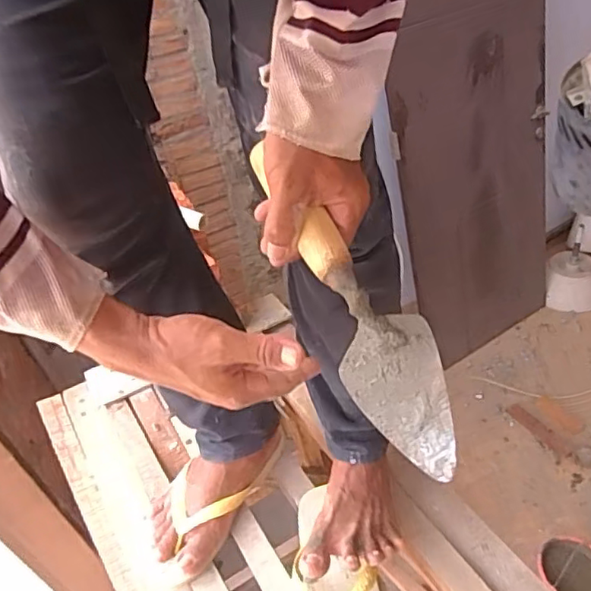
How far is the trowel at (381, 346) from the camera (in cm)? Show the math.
Edge pixels: (323, 209), (409, 462)
Physical size ≈ 19.6 cm
Size in pixels = √((409 - 323)² + (462 - 209)²) = 267 px
Focal length ≈ 570 px
Depth = focal length · physical size / size in pixels = 570 · 19.6 / 267 = 41.8 cm
